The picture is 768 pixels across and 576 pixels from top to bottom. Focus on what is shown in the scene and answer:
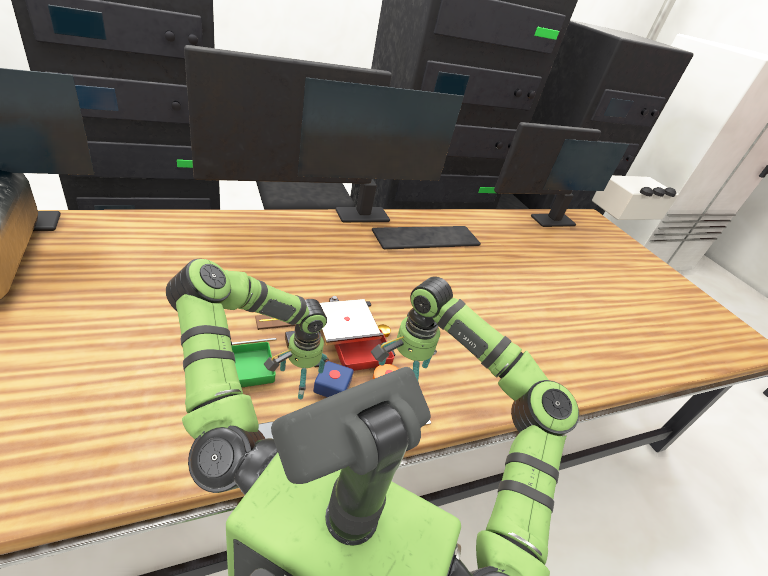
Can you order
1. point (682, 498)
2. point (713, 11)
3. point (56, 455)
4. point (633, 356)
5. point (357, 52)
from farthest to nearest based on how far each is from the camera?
point (713, 11)
point (357, 52)
point (682, 498)
point (633, 356)
point (56, 455)

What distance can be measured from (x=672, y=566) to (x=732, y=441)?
1.030m

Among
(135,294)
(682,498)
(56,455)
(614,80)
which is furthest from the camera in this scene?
(614,80)

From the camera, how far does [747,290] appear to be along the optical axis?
399.0cm

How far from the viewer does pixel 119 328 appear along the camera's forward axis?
1.276 metres

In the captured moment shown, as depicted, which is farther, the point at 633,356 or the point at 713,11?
the point at 713,11

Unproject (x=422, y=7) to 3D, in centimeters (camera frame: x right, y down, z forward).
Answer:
(17.6, -128.4, 201.6)

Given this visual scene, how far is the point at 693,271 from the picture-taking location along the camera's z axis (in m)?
4.077

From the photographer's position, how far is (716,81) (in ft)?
9.815

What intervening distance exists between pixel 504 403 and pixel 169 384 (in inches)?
37.59

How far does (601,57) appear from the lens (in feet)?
7.970

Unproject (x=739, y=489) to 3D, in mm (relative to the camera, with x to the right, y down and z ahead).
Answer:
(1803, 1022, 2234)

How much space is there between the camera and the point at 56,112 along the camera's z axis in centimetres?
135.1

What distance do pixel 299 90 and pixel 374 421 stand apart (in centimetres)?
145.1

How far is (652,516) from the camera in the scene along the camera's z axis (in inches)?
79.46

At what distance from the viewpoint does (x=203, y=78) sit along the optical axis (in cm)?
145.7

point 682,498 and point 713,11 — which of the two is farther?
point 713,11

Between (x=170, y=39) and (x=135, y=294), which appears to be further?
(x=170, y=39)

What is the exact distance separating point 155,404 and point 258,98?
1068 mm

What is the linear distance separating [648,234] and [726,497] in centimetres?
202.7

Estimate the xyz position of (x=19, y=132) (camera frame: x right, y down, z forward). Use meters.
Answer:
(-1.118, -0.477, 1.351)

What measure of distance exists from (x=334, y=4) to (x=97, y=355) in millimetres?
3421

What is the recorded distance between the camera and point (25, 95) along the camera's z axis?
1.299 metres
